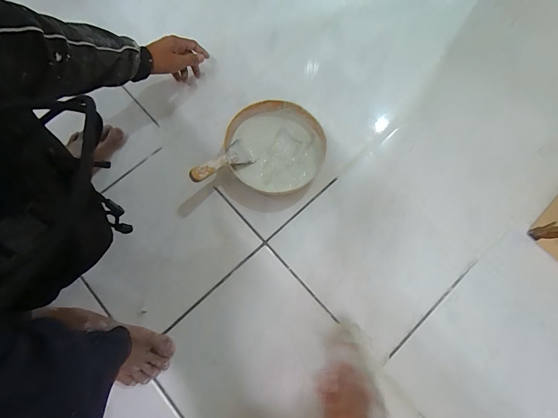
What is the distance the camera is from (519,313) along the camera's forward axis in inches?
21.59

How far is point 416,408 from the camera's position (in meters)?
0.50

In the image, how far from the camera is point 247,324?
0.56m

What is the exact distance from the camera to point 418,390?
0.51 m

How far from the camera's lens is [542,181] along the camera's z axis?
2.034 feet

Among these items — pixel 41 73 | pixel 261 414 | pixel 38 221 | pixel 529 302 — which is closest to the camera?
pixel 38 221

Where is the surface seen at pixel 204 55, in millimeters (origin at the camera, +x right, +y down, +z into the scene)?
(-161, -329, 640)

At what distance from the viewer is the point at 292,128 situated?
0.64m

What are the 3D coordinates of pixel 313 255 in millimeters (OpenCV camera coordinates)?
(68, 92, 583)

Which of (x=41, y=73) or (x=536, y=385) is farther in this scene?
(x=536, y=385)

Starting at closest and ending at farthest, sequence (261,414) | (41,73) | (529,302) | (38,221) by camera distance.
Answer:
(38,221) < (41,73) < (261,414) < (529,302)

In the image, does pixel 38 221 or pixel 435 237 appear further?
pixel 435 237

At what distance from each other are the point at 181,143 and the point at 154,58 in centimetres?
16.5

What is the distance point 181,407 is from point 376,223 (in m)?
0.48

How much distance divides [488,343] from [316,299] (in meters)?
0.32

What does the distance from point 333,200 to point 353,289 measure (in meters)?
0.18

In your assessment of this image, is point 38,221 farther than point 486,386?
No

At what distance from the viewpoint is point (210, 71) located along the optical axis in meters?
0.70

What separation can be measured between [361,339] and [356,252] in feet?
0.52

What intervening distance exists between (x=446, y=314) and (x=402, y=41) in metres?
0.66

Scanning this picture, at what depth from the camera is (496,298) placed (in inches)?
21.92

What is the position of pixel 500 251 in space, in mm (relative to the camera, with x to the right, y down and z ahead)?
(429, 82, 576)

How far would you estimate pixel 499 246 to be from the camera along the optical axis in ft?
1.89
